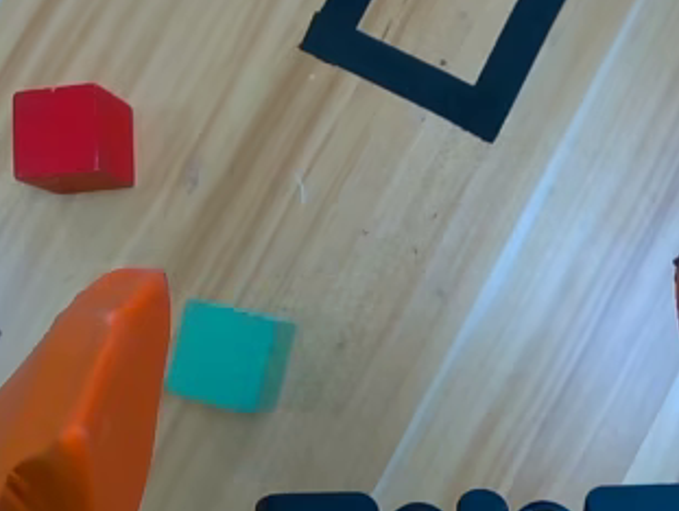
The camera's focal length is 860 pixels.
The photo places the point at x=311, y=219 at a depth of 15.7 inches.
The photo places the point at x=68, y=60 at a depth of 16.9 inches.
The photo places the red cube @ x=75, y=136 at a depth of 14.9 inches.
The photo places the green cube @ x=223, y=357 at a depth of 14.1 inches.
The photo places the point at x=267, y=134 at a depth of 16.0 inches.
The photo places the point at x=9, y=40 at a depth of 17.1 inches.
